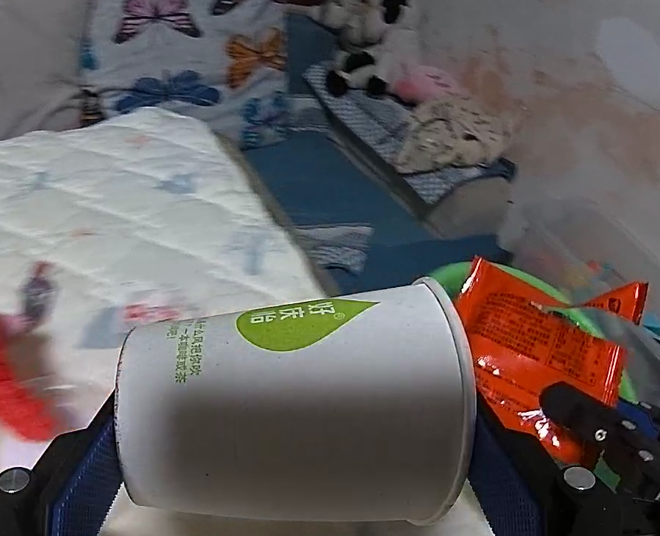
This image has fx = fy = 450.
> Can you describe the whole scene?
This is a close view inside a room, with a paper cup held sideways between dark gripper fingers. Behind it are a light quilted bed, blue fabric and some soft toys near a worn, patchy wall. A shiny orange-red packet and something green are on the right.
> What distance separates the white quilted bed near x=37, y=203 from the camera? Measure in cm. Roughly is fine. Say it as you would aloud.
Thirty-five centimetres
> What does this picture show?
A gripper is holding a white paper cup on its side, in front of a bed with a pale quilted cover.
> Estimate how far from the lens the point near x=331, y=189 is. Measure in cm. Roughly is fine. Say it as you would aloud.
One hundred thirteen centimetres
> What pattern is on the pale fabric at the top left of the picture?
It has colourful butterflies printed on it.
